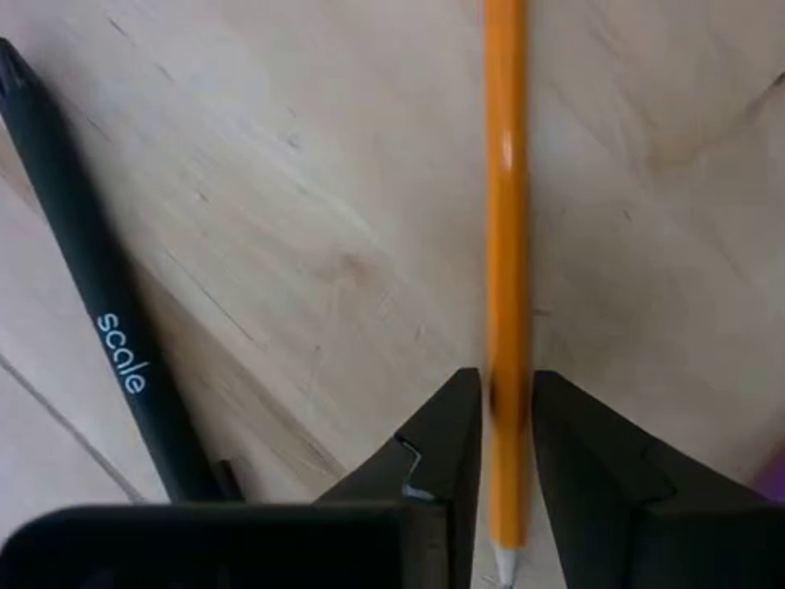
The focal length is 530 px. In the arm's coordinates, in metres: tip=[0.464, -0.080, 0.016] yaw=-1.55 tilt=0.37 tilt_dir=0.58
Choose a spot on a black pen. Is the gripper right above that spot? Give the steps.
Black pen: at (33, 116)
Spot straight below the gripper: (506, 392)
Offset right in the image ~ -0.100 m
Offset up in the image ~ 0.059 m
Image right, in the arm's axes = (cos(yaw), sin(yaw)) = (cos(-1.55), sin(-1.55)) = (0.021, -1.000)
Image up, in the arm's axes = (-sin(yaw), cos(yaw)) = (1.000, 0.021)
Move = offset right * image right + offset up * image up = -0.100 * (0.021, -1.000) + 0.059 * (1.000, 0.021) = (0.057, 0.101) m
Target = tip + move = (0.464, -0.080) + (0.057, 0.101) = (0.521, 0.021) m
Distance to move = sqrt(0.057**2 + 0.101**2) = 0.116 m
Lined up (within 0.02 m)? 0.116 >= 0.02, so no
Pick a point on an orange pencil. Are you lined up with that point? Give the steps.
Orange pencil: at (497, 79)
Spot straight below the gripper: (506, 392)
Offset right in the image ~ -0.002 m
Offset up in the image ~ 0.062 m
Image right, in the arm's axes = (cos(yaw), sin(yaw)) = (cos(-1.55), sin(-1.55)) = (0.021, -1.000)
Image up, in the arm's axes = (-sin(yaw), cos(yaw)) = (1.000, 0.021)
Move = offset right * image right + offset up * image up = -0.002 * (0.021, -1.000) + 0.062 * (1.000, 0.021) = (0.062, 0.003) m
Target = tip + move = (0.464, -0.080) + (0.062, 0.003) = (0.526, -0.077) m
Distance to move = sqrt(0.062**2 + 0.003**2) = 0.062 m
Lined up (within 0.02 m)? 0.062 >= 0.02, so no
